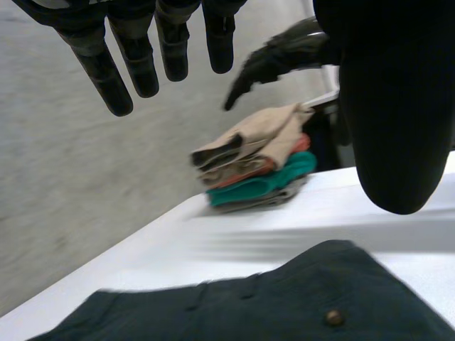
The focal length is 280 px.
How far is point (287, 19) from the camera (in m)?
1.72
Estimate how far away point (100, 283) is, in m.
0.50
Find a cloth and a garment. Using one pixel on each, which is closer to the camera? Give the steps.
Cloth: at (301, 163), depth ≈ 61.4 cm
Garment: at (252, 134), depth ≈ 50.1 cm
Depths: 50.1 < 61.4
Closer to the camera: garment
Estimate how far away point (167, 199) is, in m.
0.88
